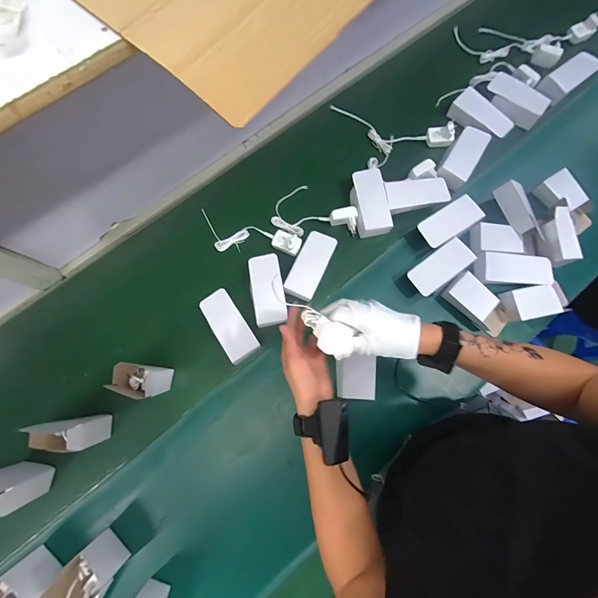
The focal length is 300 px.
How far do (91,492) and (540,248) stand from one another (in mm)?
1033

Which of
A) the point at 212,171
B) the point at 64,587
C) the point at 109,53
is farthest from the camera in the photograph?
the point at 212,171

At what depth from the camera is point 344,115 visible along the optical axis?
0.75 meters

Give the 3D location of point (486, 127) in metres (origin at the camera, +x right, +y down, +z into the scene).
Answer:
(0.448, -0.410, 0.719)

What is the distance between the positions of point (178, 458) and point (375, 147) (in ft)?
2.70

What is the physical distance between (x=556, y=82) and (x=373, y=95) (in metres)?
0.44

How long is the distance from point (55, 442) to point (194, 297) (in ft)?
1.30

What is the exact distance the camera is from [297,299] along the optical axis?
63.4 centimetres

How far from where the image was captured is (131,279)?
726mm

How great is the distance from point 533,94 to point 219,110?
0.89 metres

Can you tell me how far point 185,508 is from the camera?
59.9 centimetres

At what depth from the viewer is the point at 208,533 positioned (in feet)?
1.98

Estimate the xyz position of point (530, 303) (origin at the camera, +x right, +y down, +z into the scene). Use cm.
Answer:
(47.5, 1.0, 61.7)

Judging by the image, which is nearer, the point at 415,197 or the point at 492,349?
the point at 492,349

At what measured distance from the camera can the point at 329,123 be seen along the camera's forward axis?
2.398ft

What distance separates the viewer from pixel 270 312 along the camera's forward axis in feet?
1.99

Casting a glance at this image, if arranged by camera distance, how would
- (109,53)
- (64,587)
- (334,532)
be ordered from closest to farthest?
1. (109,53)
2. (334,532)
3. (64,587)

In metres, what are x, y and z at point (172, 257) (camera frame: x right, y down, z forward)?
(-0.322, -0.107, 0.766)

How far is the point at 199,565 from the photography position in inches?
23.14

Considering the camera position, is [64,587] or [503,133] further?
[503,133]

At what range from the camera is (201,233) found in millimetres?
781

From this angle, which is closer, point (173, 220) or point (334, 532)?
point (334, 532)

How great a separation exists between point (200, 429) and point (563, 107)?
1158 millimetres
